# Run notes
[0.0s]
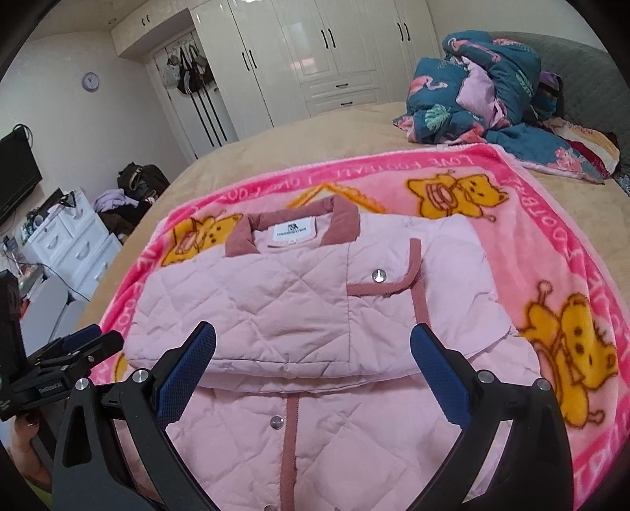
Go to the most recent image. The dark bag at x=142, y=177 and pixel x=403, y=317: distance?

approximately 233.9 centimetres

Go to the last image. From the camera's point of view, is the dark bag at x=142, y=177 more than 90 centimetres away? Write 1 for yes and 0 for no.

1

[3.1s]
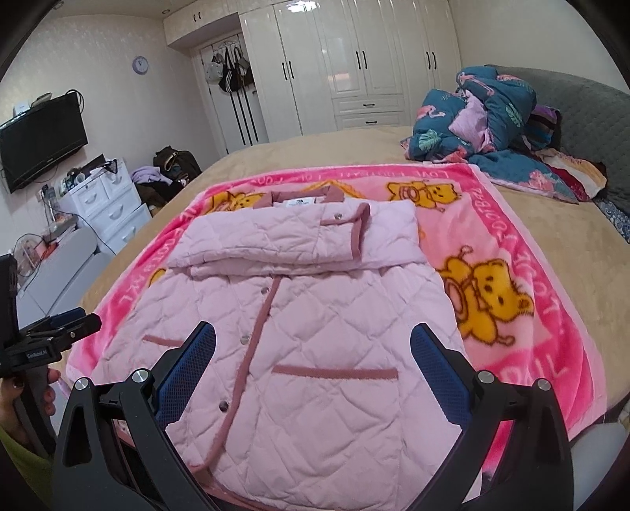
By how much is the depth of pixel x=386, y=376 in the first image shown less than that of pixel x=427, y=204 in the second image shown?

37.2 centimetres

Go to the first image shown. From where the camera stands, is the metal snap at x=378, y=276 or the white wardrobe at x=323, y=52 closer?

the metal snap

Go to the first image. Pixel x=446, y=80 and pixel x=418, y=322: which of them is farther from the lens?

pixel x=446, y=80

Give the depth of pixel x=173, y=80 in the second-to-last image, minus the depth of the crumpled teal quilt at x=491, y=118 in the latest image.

138.6 centimetres

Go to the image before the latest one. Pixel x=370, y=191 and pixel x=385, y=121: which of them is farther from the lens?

pixel x=385, y=121

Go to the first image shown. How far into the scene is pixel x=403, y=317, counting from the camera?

approximately 19.6 centimetres

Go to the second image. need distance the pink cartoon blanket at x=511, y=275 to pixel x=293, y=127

approximately 271.7 centimetres

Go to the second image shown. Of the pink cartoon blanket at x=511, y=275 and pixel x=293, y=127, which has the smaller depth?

the pink cartoon blanket at x=511, y=275

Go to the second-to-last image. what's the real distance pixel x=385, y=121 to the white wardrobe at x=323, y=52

approximately 156.4 centimetres

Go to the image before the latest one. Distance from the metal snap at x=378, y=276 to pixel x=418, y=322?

approximately 6.4 centimetres

